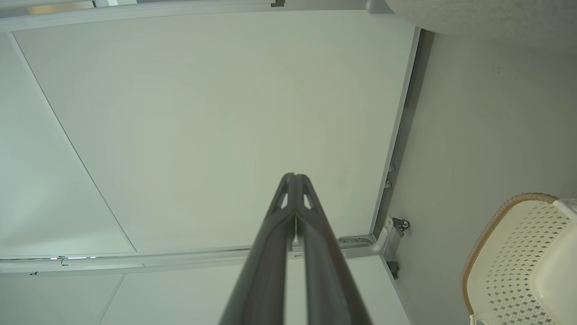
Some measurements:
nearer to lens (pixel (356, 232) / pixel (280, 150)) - Pixel (280, 150).
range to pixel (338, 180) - 0.927 metres.
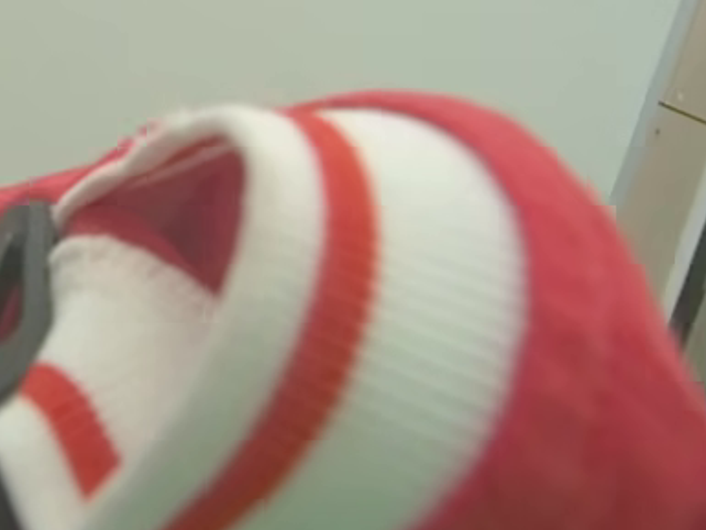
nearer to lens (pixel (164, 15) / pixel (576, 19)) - Pixel (164, 15).
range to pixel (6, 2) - 0.661 metres.
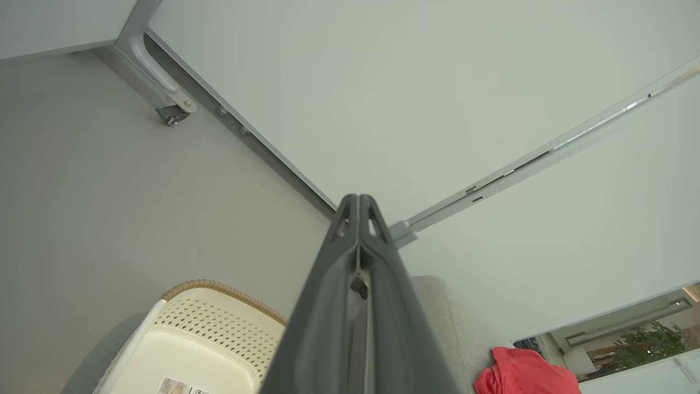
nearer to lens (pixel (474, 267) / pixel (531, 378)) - Pixel (531, 378).
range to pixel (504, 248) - 1.016 metres.
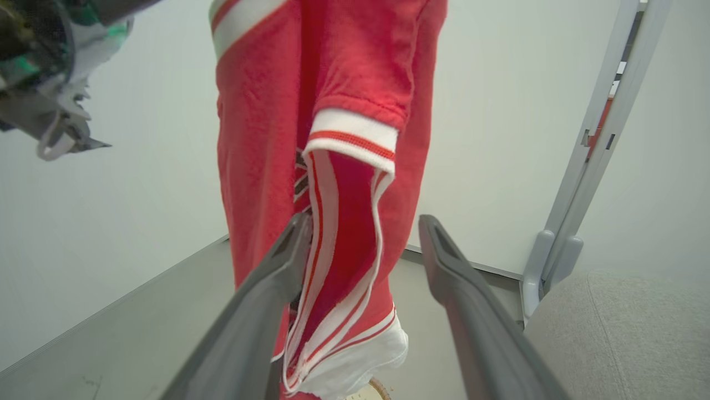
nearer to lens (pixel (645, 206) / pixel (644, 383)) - Pixel (644, 383).
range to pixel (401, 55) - 0.104 metres.
